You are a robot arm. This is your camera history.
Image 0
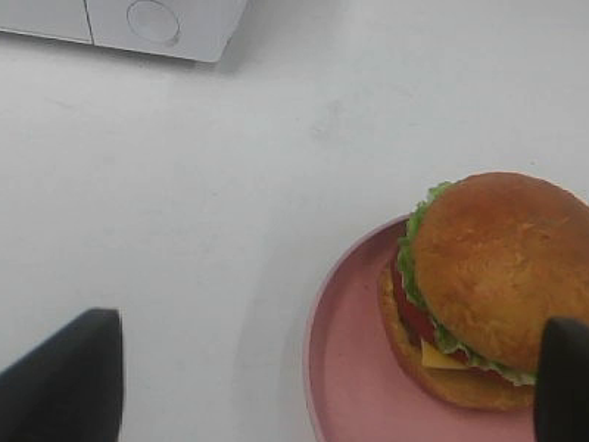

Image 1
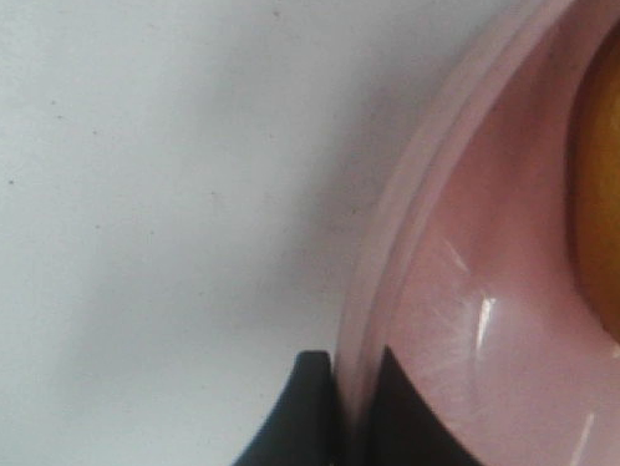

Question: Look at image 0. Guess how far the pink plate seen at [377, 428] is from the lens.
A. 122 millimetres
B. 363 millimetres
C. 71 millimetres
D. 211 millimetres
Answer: B

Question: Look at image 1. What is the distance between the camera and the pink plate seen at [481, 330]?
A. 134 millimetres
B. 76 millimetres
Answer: A

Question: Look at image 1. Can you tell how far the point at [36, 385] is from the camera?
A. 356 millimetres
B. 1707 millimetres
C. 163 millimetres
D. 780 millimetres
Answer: C

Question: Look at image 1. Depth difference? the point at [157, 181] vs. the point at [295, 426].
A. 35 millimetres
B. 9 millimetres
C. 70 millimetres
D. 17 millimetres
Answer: C

